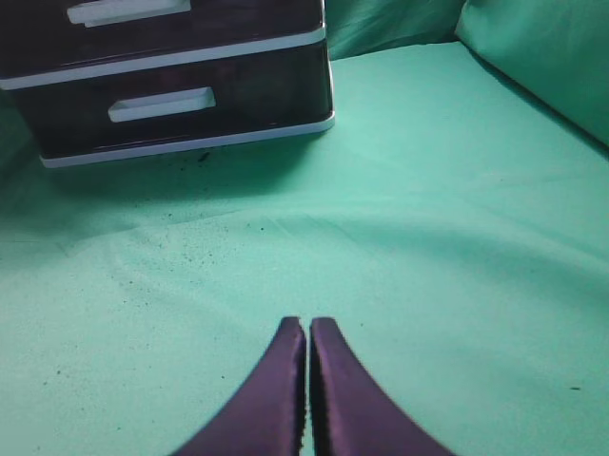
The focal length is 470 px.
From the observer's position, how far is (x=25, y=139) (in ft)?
1.904

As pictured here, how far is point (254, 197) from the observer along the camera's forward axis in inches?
16.66

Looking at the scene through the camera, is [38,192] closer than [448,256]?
No

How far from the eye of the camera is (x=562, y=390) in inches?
9.70

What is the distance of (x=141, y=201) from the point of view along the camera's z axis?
17.54 inches

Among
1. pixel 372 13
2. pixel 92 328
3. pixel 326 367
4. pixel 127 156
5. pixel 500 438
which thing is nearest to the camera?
pixel 326 367

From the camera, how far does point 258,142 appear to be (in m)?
0.502

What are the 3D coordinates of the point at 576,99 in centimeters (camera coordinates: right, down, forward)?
(24.0, -9.9, 41.9)

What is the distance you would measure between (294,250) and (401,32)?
428 mm

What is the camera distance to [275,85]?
47.0 cm

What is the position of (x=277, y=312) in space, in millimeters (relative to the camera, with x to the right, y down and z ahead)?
(-20, 68, 315)

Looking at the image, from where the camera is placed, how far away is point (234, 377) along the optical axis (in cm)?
28.1

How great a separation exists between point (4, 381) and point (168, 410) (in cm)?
12.1

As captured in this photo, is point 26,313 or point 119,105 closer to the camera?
point 26,313

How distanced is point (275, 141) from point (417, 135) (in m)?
0.148

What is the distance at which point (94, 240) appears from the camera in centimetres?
40.7

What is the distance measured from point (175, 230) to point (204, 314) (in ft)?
0.344

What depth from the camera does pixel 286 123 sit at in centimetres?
49.6

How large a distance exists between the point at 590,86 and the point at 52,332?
465mm

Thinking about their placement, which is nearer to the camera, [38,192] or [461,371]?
[461,371]

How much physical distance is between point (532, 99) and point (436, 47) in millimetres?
188

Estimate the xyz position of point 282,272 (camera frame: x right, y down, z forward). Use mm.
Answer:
(-18, 45, 343)

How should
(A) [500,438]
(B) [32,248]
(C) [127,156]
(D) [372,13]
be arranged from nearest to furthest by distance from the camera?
(A) [500,438] < (B) [32,248] < (C) [127,156] < (D) [372,13]
